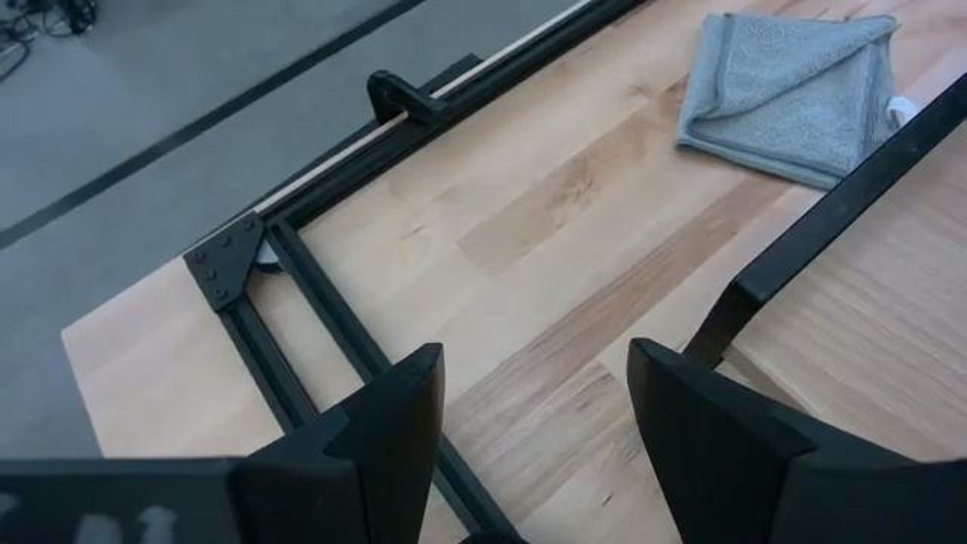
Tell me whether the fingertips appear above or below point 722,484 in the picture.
In the picture, the fingertips are above point 722,484.

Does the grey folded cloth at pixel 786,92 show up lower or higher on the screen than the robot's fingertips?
The grey folded cloth at pixel 786,92 is higher in the image.

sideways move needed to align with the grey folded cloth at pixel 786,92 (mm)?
228 mm right, approximately.

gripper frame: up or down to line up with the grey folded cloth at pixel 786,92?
Move the gripper up.

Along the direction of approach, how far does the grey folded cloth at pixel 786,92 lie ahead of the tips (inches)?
About 12.6 in along the axis.

